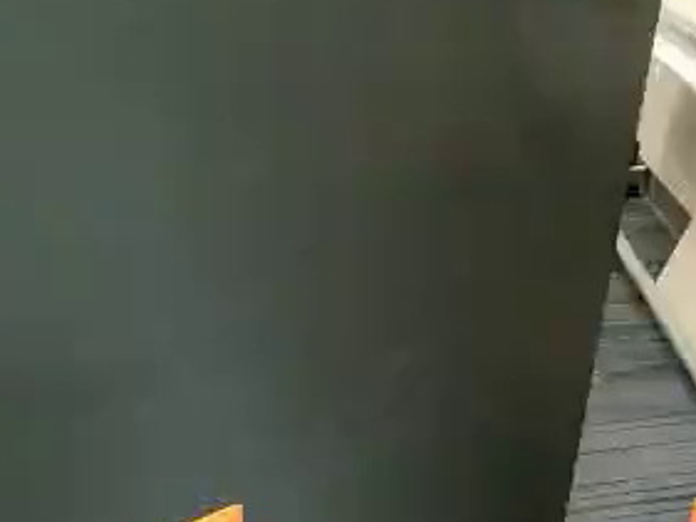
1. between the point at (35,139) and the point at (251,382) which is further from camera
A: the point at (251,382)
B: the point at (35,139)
A
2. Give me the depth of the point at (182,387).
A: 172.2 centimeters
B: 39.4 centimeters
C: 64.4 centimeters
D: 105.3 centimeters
B
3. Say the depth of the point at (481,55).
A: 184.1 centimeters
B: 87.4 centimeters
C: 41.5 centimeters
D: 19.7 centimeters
C
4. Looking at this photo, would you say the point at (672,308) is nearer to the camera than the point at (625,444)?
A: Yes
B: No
B
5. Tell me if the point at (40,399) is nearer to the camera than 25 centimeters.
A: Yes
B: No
B
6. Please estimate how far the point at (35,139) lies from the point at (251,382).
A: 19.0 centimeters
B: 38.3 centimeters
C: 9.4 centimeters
A
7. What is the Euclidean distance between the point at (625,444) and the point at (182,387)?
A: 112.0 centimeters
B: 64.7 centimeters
A
